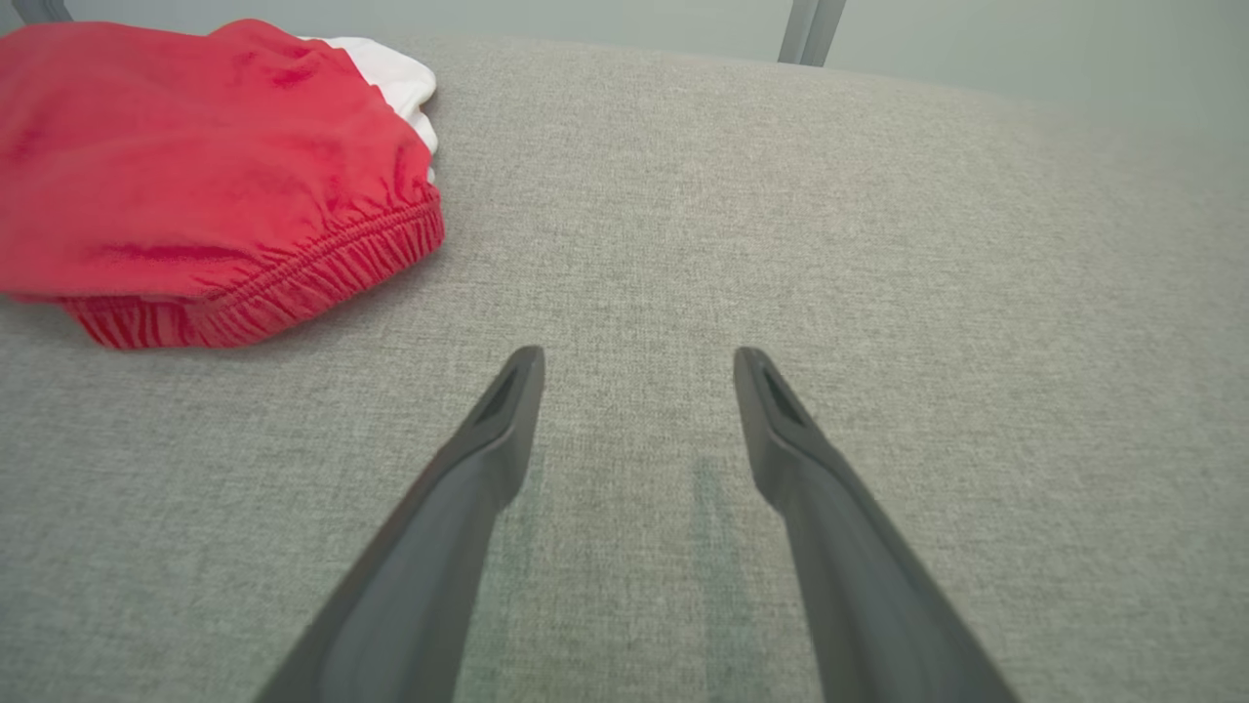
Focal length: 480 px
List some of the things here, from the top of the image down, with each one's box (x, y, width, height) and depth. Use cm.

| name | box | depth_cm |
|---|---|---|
| red cloth garment | [0, 21, 444, 328] | 13.3 |
| white cloth | [321, 37, 116, 117] | 22.8 |

